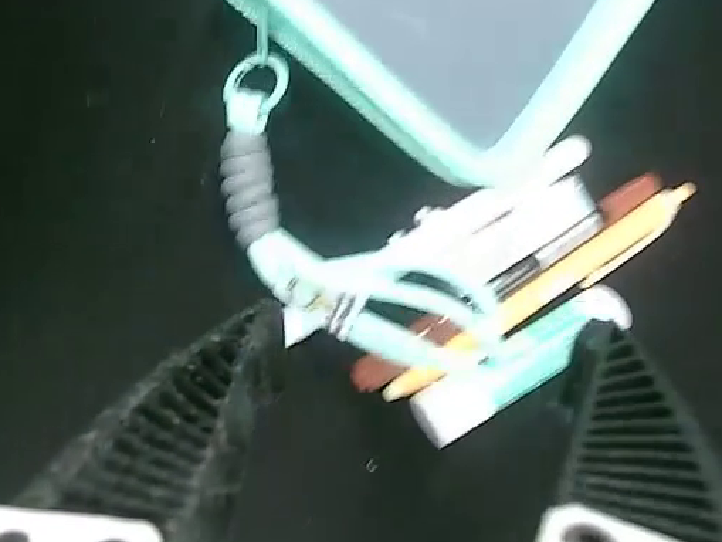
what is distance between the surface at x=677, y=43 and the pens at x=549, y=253 111mm
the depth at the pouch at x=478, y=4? 243mm
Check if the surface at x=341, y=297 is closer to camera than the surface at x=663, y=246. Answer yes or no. yes
